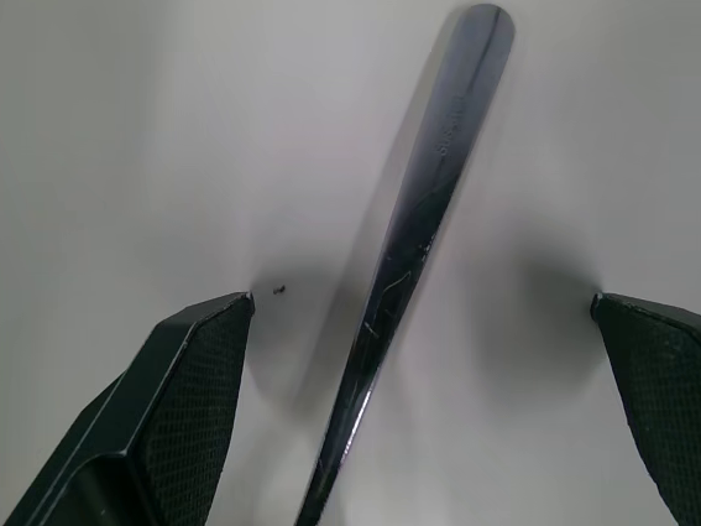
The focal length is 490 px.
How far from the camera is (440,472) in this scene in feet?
0.327

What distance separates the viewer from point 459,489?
0.330 ft

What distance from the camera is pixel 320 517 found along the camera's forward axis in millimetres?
99

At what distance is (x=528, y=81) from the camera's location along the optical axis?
0.101 metres

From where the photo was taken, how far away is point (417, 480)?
0.100 m

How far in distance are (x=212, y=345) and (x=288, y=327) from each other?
26 mm

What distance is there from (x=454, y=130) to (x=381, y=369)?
5.1 centimetres

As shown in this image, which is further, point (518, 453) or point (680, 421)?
point (518, 453)

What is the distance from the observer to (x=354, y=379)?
0.331 feet

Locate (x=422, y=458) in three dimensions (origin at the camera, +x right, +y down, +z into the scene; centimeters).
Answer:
(1.5, 4.0, 10.0)

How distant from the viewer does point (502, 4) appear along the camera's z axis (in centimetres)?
10.2

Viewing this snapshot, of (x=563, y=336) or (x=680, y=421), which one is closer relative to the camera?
(x=680, y=421)

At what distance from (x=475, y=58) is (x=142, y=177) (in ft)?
0.244

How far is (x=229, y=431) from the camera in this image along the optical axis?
84mm

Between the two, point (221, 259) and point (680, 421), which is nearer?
point (680, 421)

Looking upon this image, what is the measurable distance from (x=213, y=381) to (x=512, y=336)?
6.0 centimetres

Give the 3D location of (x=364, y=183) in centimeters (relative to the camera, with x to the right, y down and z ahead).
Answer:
(0.3, -1.7, 10.2)

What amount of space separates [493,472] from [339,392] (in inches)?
1.40

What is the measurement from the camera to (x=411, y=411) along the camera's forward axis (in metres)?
0.100

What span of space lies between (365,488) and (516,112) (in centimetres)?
8.3

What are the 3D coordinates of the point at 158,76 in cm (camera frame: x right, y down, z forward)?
(-4.2, -4.1, 10.7)
